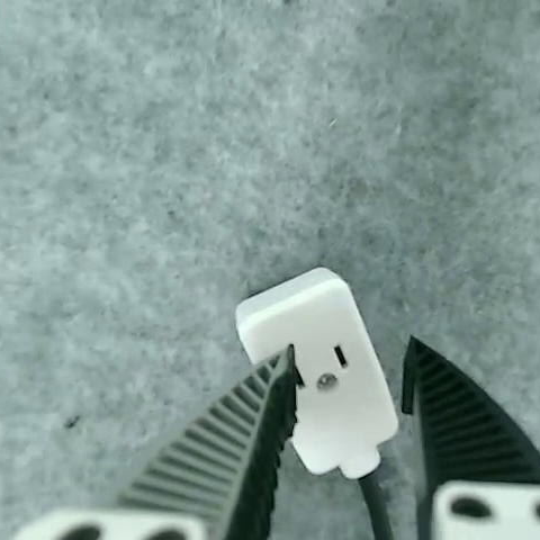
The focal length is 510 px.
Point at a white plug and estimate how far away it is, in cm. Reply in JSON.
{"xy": [308, 314], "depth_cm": 12.1}
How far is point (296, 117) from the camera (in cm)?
14.3
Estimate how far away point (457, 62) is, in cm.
15.3
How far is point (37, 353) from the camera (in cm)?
13.3
